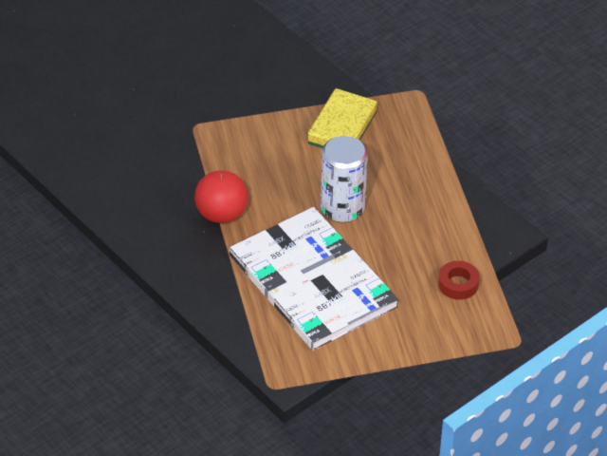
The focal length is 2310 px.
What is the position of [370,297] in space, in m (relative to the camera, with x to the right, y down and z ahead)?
(0.095, 0.099, 3.289)

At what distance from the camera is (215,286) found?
3.322 meters

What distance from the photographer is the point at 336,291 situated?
329.7 cm

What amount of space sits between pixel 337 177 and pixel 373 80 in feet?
5.142

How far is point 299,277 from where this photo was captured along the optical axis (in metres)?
3.313

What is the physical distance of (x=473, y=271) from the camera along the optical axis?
10.908 feet

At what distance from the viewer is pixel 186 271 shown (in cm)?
334.1

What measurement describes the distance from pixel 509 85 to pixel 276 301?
1.717 meters

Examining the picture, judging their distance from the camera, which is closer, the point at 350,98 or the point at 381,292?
the point at 381,292

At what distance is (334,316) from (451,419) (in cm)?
49.7

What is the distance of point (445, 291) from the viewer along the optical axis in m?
3.311

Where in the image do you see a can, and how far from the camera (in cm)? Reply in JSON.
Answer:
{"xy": [343, 179], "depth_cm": 333.9}

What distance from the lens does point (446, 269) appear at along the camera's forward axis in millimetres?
3326

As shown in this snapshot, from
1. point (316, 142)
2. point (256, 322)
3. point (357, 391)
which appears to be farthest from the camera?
point (357, 391)

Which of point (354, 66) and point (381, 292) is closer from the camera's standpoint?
point (381, 292)

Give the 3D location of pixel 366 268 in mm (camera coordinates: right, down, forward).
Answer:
(91, 58, 3327)

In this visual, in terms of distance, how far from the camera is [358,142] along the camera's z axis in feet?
11.003

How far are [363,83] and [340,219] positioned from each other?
1.506m
